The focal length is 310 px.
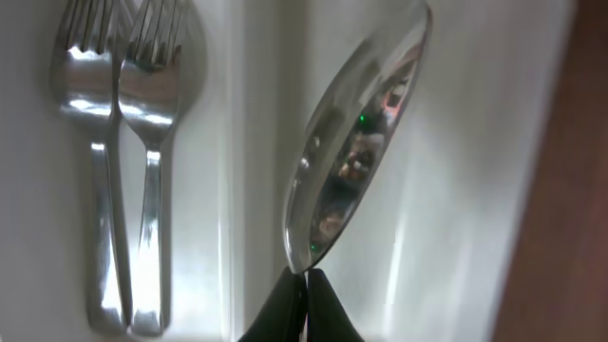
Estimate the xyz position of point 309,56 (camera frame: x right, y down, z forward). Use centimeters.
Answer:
(0.4, -5.7, 15.5)

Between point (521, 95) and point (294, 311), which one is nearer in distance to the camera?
point (294, 311)

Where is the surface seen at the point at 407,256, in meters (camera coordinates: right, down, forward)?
(0.065, 0.053, 0.188)

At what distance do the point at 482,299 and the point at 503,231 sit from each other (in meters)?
0.049

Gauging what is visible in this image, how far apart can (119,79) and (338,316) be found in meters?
0.140

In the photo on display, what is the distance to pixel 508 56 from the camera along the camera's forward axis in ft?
0.540

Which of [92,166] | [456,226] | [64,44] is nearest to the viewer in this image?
[64,44]

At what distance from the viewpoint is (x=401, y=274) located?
0.623ft

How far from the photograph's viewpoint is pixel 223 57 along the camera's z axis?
5.97 inches

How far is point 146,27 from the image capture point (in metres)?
0.142

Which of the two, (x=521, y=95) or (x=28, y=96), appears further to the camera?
(x=521, y=95)

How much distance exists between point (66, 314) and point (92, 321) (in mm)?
14

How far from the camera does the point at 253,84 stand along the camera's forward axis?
0.156 meters

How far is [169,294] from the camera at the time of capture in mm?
182

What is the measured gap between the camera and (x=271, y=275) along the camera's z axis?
179mm

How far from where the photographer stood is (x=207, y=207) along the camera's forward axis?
17.1cm

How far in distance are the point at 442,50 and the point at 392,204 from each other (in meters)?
0.087
